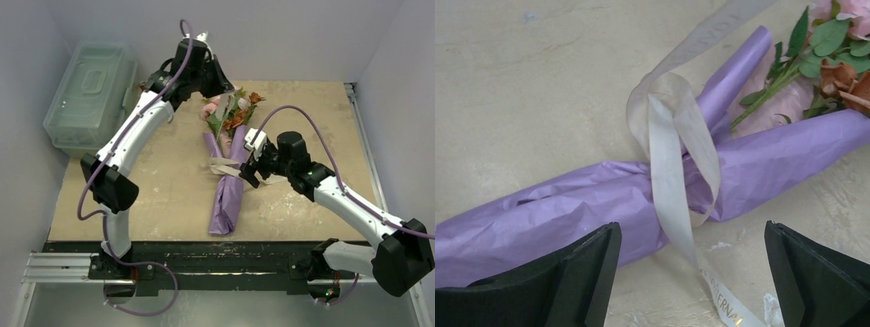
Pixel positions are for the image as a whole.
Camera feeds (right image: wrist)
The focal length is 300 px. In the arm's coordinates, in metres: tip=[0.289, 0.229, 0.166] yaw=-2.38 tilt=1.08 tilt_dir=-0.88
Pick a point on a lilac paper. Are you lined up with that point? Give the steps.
Lilac paper: at (539, 218)
Where the gripper would land if lowered vertically: (680, 230)
Gap right in the picture ≈ -0.090 m
Gap up in the picture ≈ 0.004 m
Picture right, in the arm's axes = (cos(yaw), sin(yaw)) = (cos(-2.38), sin(-2.38)) = (-0.724, -0.690)
Picture up, in the arm's axes = (-sin(yaw), cos(yaw)) = (0.690, -0.724)
Move = gap right × picture right + gap up × picture up = -0.090 × (-0.724, -0.690) + 0.004 × (0.690, -0.724) = (0.068, 0.059) m
Goal = tip + move = (0.289, 0.229) + (0.068, 0.059) = (0.357, 0.288) m
Distance to move = √(0.068² + 0.059²) = 0.090 m
Lined up (within 0.02 m)? 0.090 ≥ 0.02, so no
